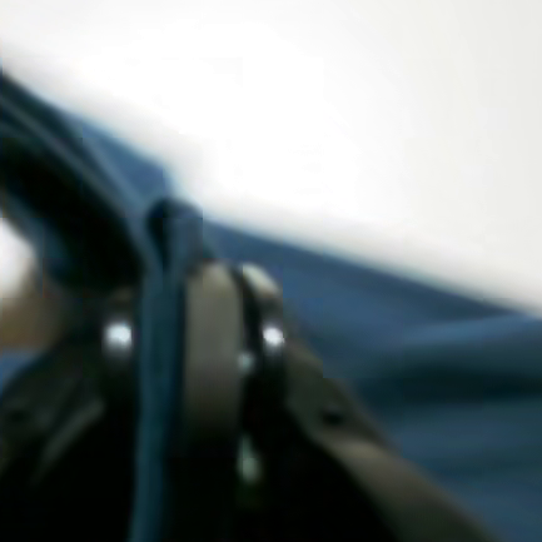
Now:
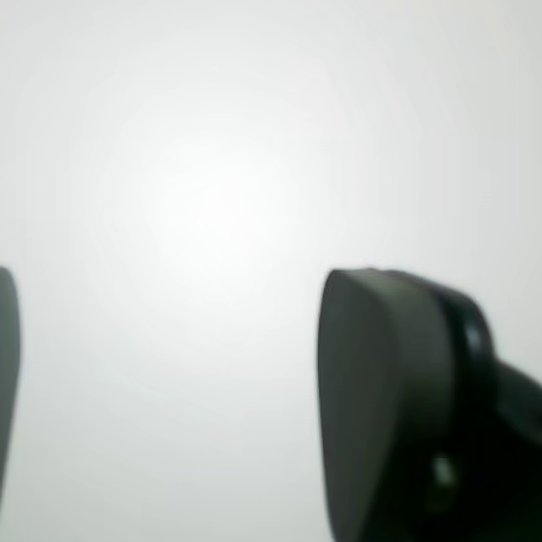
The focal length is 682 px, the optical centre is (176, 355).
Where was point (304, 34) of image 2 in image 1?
[232, 68]
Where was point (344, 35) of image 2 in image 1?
[273, 73]
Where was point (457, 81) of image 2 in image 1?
[382, 131]
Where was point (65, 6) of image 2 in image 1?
out of view
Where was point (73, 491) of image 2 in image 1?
out of view
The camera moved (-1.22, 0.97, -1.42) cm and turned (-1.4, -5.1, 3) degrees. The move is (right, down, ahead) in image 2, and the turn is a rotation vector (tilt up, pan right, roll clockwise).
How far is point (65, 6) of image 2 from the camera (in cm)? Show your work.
In image 1: out of view, so can't triangulate
Estimated depth ≈ 27.3 cm
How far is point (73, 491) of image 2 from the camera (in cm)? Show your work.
In image 1: out of view, so can't triangulate
Estimated depth ≈ 20.6 cm
